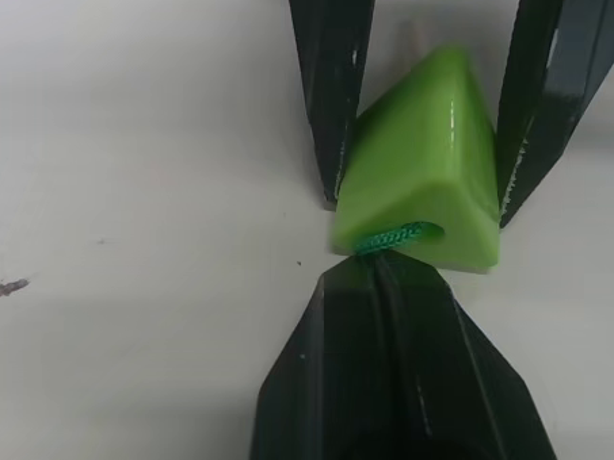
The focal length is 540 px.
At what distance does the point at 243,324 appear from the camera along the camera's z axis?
0.329 feet

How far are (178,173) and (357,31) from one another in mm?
49

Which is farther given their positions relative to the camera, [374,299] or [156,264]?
[156,264]

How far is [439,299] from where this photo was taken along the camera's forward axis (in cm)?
7.5

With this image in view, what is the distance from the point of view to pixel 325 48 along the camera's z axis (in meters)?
0.096

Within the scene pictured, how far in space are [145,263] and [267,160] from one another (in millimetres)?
34

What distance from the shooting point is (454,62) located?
0.096 metres

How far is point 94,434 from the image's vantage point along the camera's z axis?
91 mm

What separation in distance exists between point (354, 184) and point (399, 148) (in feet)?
0.039

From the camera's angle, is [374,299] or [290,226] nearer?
[374,299]

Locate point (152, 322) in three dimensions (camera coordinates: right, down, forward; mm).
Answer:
(-29, 17, 101)

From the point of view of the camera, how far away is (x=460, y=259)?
0.097 meters

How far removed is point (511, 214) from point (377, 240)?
0.091ft

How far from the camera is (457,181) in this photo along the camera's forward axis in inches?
3.33

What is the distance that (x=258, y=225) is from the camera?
0.111 meters

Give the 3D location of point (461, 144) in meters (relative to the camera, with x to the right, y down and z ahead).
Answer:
(0.026, -0.014, 0.088)
